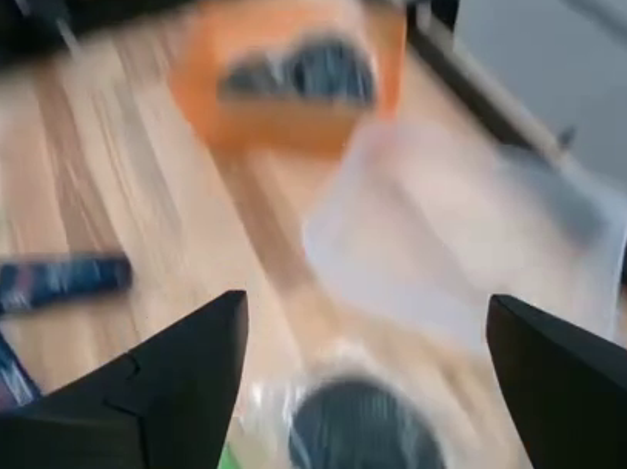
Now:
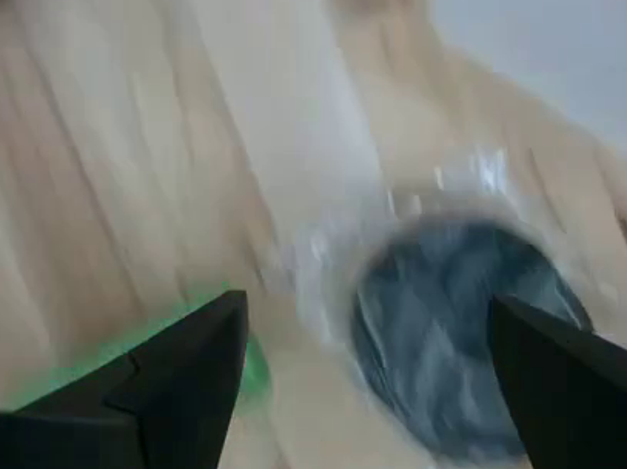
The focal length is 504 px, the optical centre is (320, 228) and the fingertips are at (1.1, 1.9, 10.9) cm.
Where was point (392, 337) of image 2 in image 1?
[312, 448]
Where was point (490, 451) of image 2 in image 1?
out of view
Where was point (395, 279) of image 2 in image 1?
[312, 414]
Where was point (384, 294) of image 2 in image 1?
[307, 423]
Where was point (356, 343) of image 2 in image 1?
[291, 457]
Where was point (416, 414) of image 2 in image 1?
out of view
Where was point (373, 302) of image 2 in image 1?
[300, 429]
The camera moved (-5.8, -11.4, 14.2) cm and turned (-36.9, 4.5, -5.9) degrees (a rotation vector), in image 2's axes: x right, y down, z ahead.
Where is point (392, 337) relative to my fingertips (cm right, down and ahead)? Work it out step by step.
In image 1: (312, 448)
Lens distortion: small
Corrected for the turn = (312, 448) rotated by (36.9, -4.5, 5.9) degrees = (268, 105)
Shift in y = 105 - 337 = -232 px
Pixels from centre = 105 - 228 = -123 px
Depth = (focal length * move down - pixels from centre * move ahead) / shift = (504 * (-11.4) - (-123) * 14.2) / (-232) = (-5745.6 - (-1746.6)) / (-232) = -3999 / (-232) = 17.2 cm
Right of the camera = (x - centre x) * depth / focal length = (392 - 320) * 17.2 / 504 = 2.5 cm
Down from the camera = (y - centre y) * depth / focal length = (337 - 228) * 17.2 / 504 = 3.7 cm
Offset = (right, down, depth) - fingertips = (2.5, 3.7, 17.2) - (1.1, 1.9, 10.9) = (1.4, 1.8, 6.3) cm
Between the fingers? no
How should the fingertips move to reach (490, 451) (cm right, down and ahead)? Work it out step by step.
In image 1: out of view, so can't triangulate
Depth by eye: about 18.4 cm
Right of the camera = (x - centre x) * depth / focal length = (490 - 320) * 18.4 / 504 = 6.2 cm
Down from the camera = (y - centre y) * depth / focal length = (451 - 228) * 18.4 / 504 = 8.1 cm
Offset = (right, down, depth) - fingertips = (6.2, 8.1, 18.4) - (1.1, 1.9, 10.9) = (5.1, 6.2, 7.5) cm
Between the fingers? no
